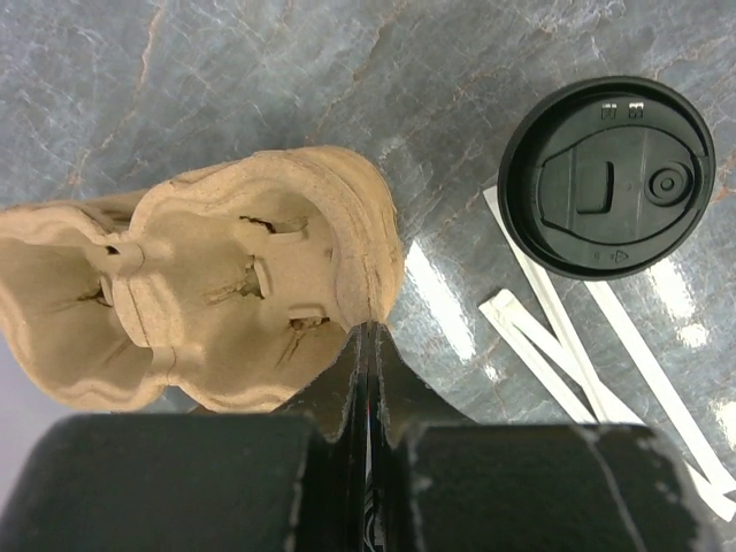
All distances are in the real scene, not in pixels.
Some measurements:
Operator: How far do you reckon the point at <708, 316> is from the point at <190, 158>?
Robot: about 37 centimeters
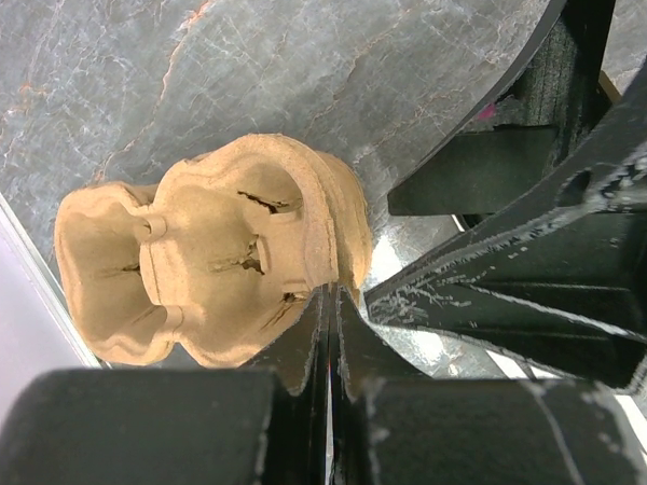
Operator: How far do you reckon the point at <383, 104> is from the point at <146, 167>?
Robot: about 21 centimeters
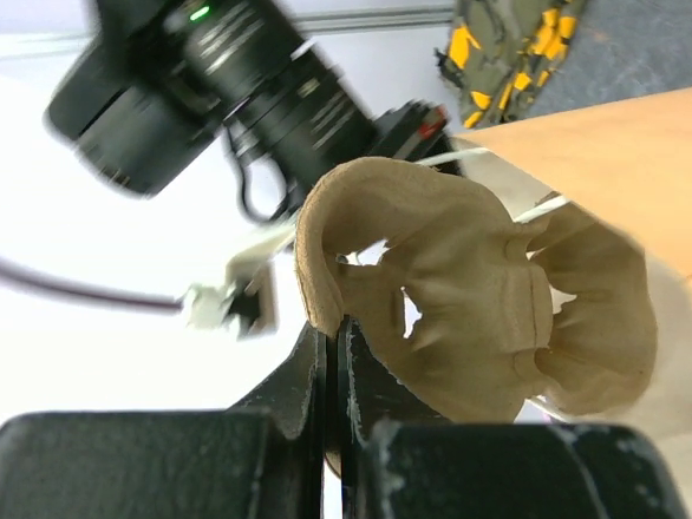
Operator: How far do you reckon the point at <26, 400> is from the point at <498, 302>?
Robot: about 79 centimeters
